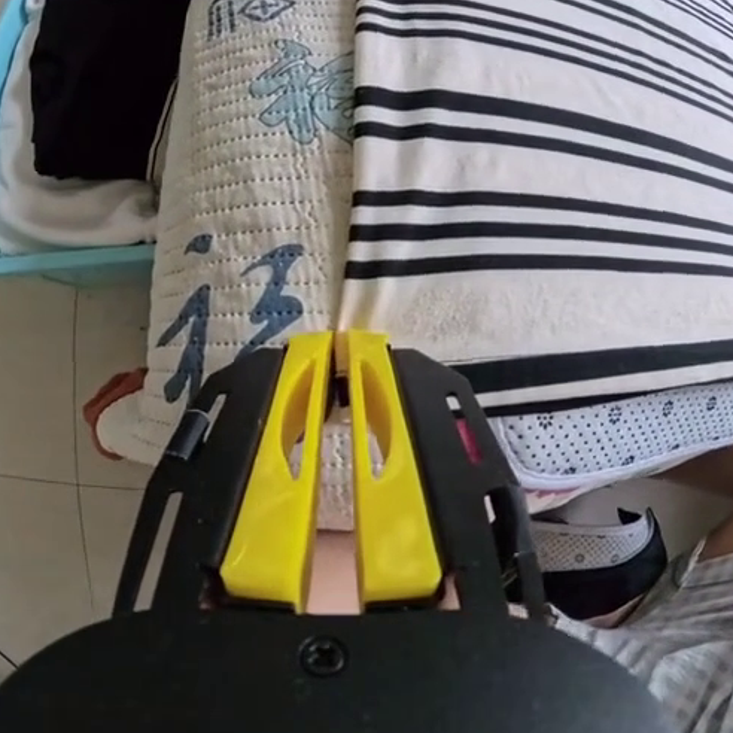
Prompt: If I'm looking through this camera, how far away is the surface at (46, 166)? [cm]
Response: About 35.4 centimetres from the camera.

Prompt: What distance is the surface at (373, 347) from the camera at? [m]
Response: That's 0.117 metres.

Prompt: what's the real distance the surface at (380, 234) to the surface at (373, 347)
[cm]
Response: Estimated: 8.6 centimetres.

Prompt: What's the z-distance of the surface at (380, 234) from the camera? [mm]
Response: The camera is 183 millimetres from the surface at (380, 234).

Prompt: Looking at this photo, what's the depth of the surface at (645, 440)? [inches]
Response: Roughly 8.7 inches from the viewpoint.

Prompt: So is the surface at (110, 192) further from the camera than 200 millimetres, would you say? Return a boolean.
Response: True

